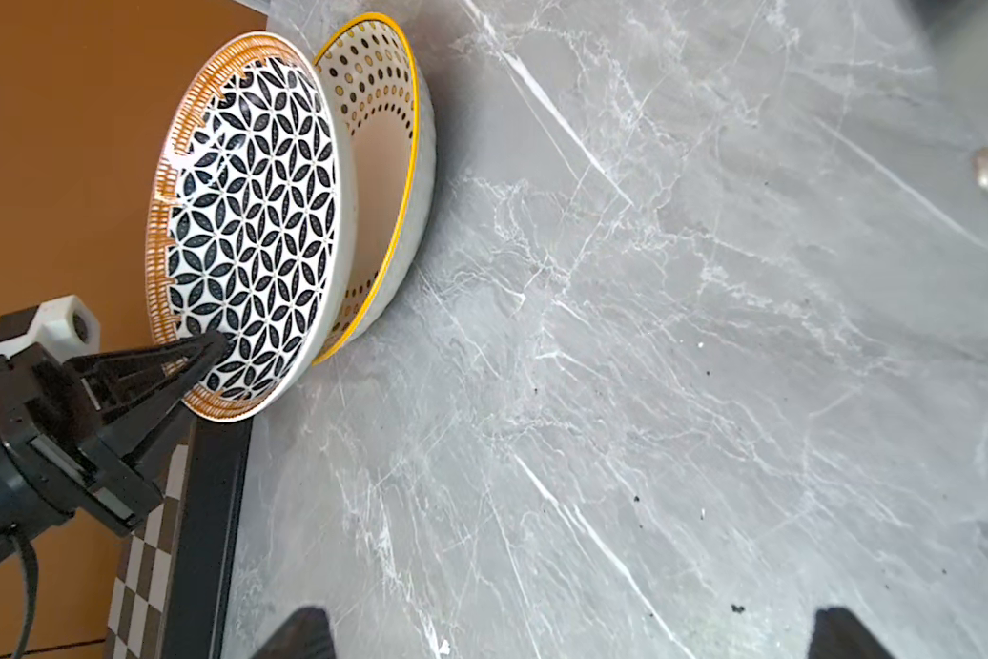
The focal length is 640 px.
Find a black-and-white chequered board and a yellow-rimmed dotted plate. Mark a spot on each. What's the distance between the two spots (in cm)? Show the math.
Black-and-white chequered board: at (140, 587), depth ≈ 49.1 cm
Yellow-rimmed dotted plate: at (376, 91), depth ≈ 42.0 cm
Gap across the image ≈ 39.2 cm
Depth gap = 49.1 − 42.0 = 7.1 cm
Distance = √(gap across the image² + depth gap²) = √(39.2² + 7.1²) = 39.8 cm
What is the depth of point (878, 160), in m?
0.195
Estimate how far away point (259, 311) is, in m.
0.397
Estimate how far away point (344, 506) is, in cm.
37.5
